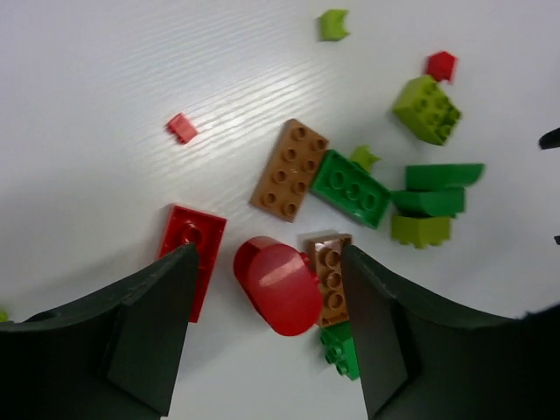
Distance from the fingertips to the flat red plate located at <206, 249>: 0.067 m.
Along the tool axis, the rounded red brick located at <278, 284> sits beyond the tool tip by 0.018 m.
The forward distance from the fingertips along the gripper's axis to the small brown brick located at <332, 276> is 0.042 m.
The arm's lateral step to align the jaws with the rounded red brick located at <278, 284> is 0.004 m to the right.
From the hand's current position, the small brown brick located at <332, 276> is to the right.
